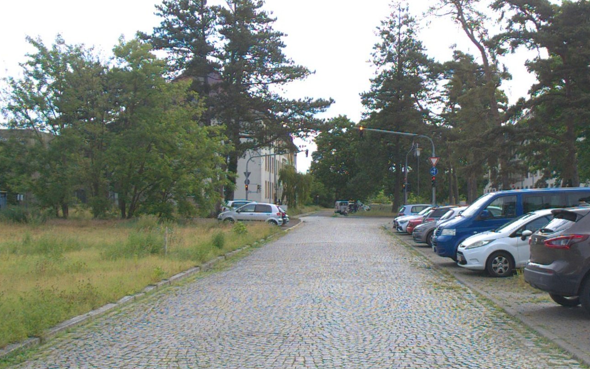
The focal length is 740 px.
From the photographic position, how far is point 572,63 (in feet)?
136

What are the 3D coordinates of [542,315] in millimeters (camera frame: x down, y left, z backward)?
(1815, -3624, -10512)

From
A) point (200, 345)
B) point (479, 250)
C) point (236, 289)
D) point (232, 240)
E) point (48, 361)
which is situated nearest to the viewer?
point (48, 361)

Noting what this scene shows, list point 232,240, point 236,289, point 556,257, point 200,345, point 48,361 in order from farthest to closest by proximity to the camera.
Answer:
point 232,240, point 236,289, point 556,257, point 200,345, point 48,361

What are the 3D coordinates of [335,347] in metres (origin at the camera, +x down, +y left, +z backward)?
(1.68, -0.43, -7.88)

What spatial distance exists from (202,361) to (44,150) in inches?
1352

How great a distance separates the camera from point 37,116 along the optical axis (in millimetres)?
40957

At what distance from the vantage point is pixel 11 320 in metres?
9.08

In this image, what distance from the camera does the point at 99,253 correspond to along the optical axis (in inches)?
826

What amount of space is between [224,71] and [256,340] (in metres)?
51.0

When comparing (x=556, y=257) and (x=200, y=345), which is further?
(x=556, y=257)

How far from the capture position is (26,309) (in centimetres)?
964

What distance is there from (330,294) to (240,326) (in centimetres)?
351

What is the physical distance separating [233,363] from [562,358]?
3471mm

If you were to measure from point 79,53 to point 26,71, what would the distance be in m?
2.85

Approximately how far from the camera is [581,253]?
10.1 meters

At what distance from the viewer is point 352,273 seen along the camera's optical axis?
16.5 metres

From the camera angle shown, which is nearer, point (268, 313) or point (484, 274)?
point (268, 313)

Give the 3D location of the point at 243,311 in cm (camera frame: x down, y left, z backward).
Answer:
(177, 75, -1076)

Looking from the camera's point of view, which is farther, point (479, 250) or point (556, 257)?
point (479, 250)

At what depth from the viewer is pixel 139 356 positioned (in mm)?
7702

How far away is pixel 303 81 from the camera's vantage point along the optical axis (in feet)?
210

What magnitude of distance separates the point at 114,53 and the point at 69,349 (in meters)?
34.2
